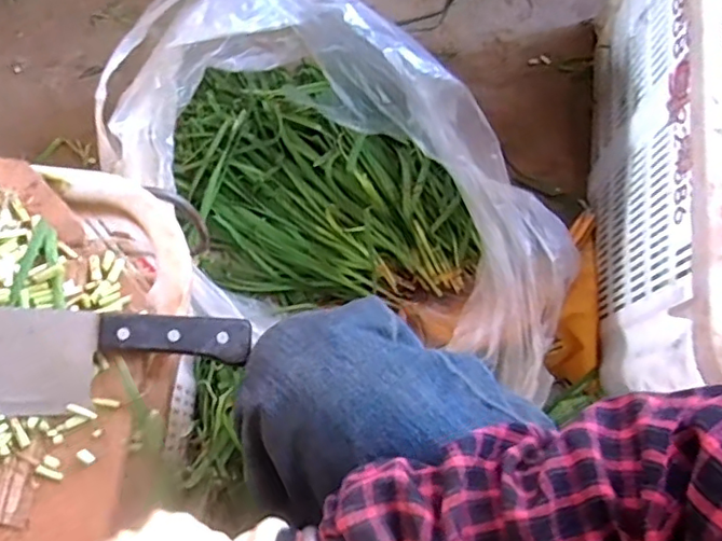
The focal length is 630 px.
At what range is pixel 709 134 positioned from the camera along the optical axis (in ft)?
1.719

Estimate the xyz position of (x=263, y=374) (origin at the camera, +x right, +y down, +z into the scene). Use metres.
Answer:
(-0.057, 0.061, 0.367)

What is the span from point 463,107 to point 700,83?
0.252 m

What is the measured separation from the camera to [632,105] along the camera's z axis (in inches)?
28.31

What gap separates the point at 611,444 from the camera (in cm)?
32.0

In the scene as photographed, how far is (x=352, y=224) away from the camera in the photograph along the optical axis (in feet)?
2.588

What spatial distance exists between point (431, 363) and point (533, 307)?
33.8cm

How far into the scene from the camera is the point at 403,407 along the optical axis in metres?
0.363

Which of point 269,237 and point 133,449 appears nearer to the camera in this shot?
point 133,449

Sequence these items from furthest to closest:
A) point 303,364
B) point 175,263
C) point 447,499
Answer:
point 175,263, point 303,364, point 447,499

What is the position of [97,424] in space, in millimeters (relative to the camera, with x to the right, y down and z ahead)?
(-171, 100, 400)

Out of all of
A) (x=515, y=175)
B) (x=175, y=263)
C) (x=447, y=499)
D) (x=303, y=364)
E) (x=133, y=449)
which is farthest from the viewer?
(x=515, y=175)

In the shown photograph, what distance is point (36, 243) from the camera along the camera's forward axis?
42.6cm

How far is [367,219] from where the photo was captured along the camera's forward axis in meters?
0.779

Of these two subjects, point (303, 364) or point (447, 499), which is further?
point (303, 364)

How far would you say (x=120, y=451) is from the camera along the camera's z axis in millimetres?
402

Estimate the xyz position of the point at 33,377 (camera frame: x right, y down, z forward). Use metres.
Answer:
(-0.210, 0.069, 0.393)

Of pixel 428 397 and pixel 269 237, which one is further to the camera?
pixel 269 237

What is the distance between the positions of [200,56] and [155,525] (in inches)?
23.86

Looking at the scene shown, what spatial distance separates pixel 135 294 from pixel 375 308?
0.548ft

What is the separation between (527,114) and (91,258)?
2.198 feet

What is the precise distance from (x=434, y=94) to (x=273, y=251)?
0.280 meters

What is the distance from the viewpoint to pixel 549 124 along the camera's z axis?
0.891 metres
